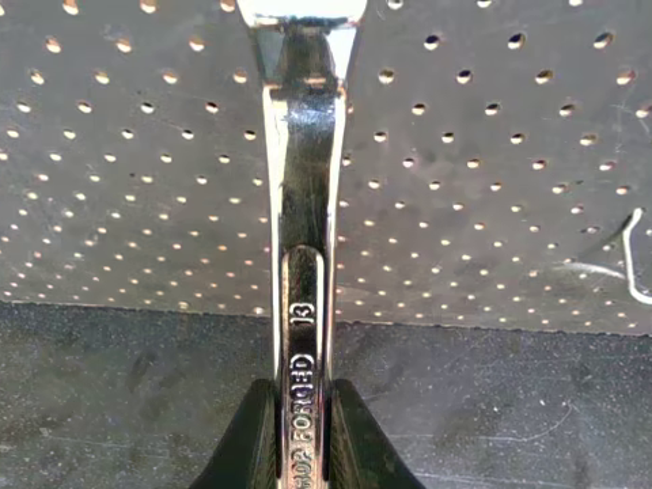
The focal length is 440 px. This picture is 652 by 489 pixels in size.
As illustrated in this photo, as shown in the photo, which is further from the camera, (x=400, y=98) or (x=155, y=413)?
(x=155, y=413)

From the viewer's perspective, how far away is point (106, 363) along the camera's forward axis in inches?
11.10

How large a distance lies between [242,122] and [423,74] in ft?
0.23

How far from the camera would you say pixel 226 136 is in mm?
176

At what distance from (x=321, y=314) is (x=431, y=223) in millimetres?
145

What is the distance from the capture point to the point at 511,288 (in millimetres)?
257

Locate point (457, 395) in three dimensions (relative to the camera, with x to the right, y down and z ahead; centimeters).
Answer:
(7.9, 9.2, 27.5)

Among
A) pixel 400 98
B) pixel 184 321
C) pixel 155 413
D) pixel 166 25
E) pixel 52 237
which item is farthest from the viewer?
pixel 184 321

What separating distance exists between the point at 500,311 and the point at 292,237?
23.4cm

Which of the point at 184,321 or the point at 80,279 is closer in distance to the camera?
the point at 80,279

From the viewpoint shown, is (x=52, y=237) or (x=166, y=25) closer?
(x=166, y=25)

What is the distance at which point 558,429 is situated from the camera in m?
0.27

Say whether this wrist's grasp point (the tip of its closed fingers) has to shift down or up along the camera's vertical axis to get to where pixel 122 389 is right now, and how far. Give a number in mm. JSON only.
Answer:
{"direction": "down", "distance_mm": 57}

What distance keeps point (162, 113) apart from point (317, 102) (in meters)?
0.12

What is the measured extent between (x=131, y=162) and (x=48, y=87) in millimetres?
42

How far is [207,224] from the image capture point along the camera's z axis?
0.22 meters

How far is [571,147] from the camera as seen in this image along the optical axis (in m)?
0.18

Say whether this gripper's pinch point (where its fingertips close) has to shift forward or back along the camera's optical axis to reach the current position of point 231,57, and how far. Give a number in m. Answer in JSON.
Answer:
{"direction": "forward", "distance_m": 0.052}

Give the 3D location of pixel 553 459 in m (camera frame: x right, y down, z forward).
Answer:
(0.128, 0.122, 0.257)

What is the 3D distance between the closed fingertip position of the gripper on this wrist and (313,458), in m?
0.01

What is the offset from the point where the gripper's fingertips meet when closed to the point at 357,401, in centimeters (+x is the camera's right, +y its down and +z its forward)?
(1.3, -0.7, -1.3)

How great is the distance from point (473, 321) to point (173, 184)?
20.3 cm

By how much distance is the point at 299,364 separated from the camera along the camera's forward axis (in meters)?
0.08

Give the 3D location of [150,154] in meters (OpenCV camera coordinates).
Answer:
(-0.076, -0.039, 0.185)

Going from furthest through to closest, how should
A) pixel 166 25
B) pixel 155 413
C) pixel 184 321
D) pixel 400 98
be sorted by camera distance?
pixel 184 321 → pixel 155 413 → pixel 400 98 → pixel 166 25

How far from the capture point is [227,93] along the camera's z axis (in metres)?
0.16

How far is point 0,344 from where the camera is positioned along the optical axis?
0.29m
